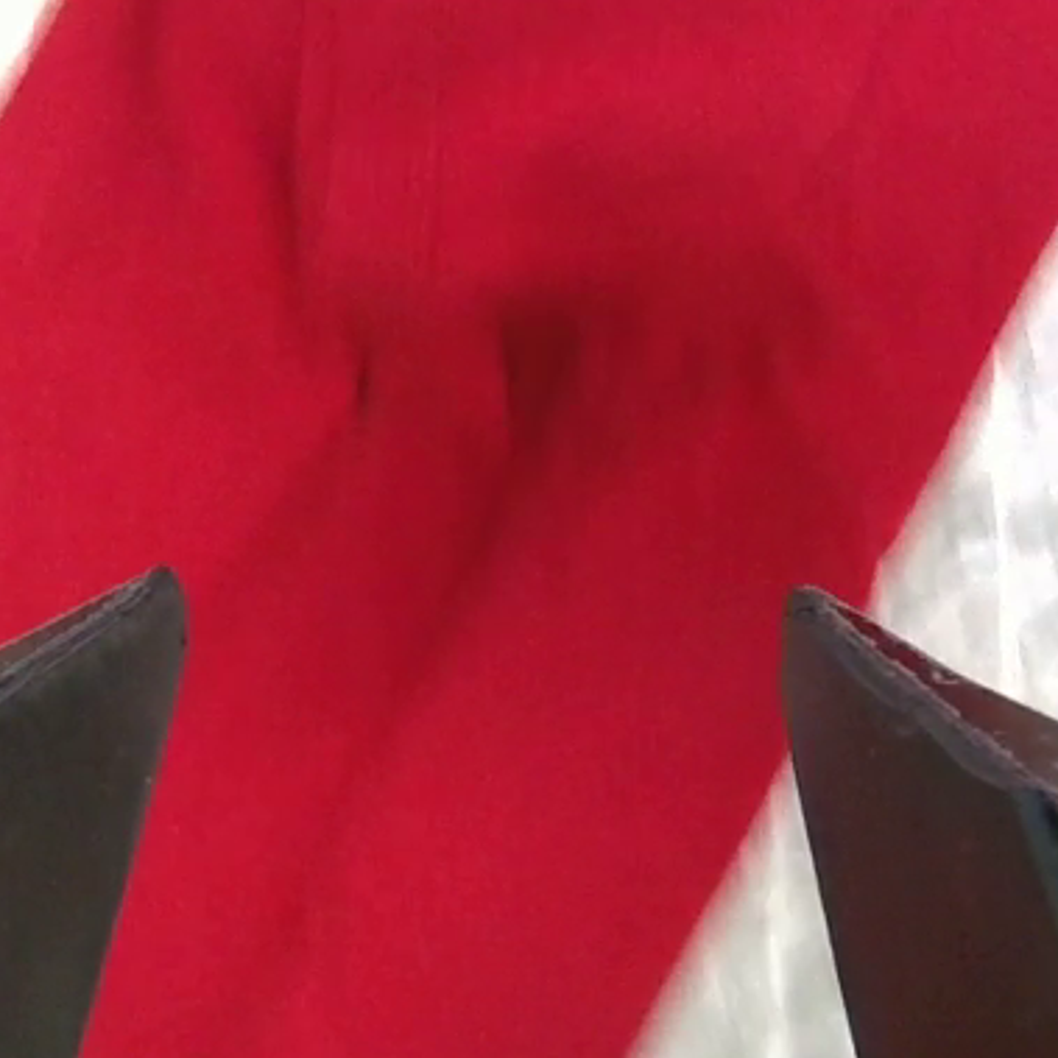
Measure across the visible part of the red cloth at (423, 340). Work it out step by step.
Real span: about 24.9 cm
Endpoints: (0, 117), (869, 575)
Span in the image = sqrt((869 - 0)^2 + (575 - 117)^2) = 982 px
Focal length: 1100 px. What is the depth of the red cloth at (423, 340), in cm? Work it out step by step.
Depth = focal length * real span / span in the image = 1100 * 24.9 / 982 = 27.9 cm
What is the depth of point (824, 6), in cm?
28.7
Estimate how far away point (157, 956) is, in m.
0.279
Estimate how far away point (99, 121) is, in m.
0.258
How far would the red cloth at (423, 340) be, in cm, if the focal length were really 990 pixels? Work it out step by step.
Depth = focal length * real span / span in the image = 990 * 24.9 / 982 = 25.1 cm
